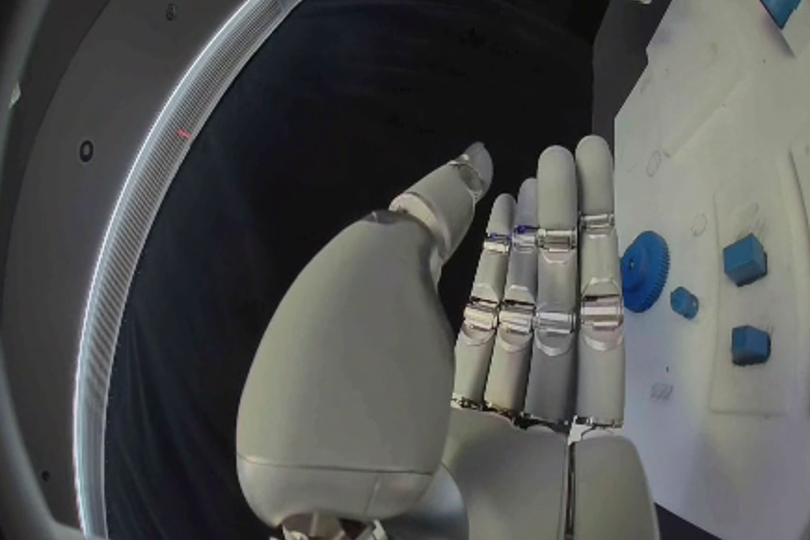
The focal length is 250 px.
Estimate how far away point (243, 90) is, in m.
0.825
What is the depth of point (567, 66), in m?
0.777
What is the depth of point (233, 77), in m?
0.849
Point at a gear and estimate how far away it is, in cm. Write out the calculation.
Pixel: (645, 263)
Endpoints: (645, 231), (645, 310)
Apparent size = 310 - 231 = 79 px
True size ≈ 5.7 cm
Distance = focal length * true size / apparent size = 250 * 5.7 / 79 = 18.0 cm
